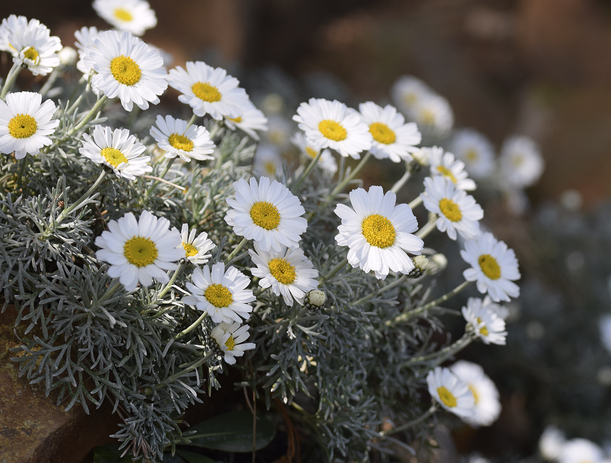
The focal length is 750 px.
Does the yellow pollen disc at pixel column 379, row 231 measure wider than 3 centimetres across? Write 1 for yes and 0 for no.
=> 0
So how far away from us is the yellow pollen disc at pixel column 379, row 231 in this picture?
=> Its depth is about 222 millimetres.
